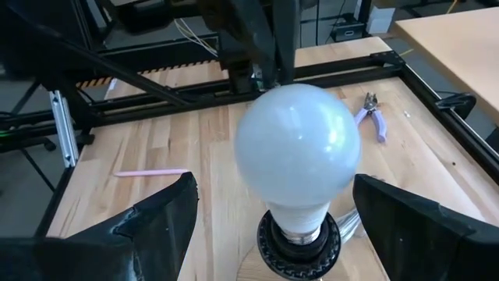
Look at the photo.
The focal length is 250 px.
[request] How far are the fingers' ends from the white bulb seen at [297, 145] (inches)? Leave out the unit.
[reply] 1.2
